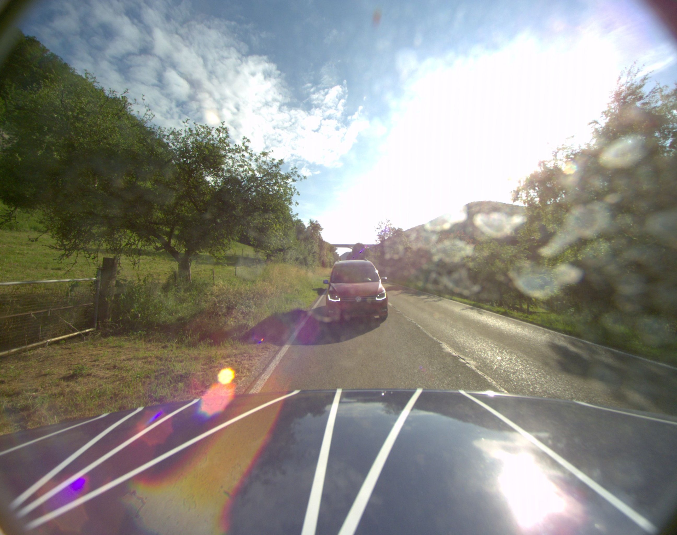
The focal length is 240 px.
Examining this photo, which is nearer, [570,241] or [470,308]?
[470,308]

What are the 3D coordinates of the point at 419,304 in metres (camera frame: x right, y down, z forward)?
(3.39, 1.47, 10.15)

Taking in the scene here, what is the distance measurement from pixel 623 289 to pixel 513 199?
8404mm

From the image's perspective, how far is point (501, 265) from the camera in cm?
1441

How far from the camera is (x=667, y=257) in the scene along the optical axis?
6794 millimetres

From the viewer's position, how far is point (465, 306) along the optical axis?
31.6 ft

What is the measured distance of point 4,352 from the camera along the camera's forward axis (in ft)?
14.3

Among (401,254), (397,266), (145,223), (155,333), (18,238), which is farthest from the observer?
(397,266)

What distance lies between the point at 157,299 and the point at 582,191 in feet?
50.5

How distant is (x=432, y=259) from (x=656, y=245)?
41.5ft

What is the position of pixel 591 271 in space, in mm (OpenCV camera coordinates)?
(9215, 50, 8702)

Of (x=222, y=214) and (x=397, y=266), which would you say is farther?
(x=397, y=266)

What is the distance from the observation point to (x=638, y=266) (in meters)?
8.43

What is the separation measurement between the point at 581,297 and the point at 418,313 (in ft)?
20.9

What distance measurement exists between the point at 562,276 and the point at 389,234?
45078 millimetres

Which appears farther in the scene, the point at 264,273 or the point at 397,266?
the point at 397,266

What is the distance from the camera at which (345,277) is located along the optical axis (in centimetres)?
812

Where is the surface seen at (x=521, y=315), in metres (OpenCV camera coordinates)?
(9.55, 2.40, 12.46)

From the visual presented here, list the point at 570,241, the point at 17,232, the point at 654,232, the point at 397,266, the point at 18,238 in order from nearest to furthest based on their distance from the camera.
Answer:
the point at 654,232 < the point at 570,241 < the point at 18,238 < the point at 17,232 < the point at 397,266

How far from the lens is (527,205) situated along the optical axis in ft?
48.3

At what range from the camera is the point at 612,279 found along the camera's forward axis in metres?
8.06

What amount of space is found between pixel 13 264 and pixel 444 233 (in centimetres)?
2595

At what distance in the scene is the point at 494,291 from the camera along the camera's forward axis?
511 inches
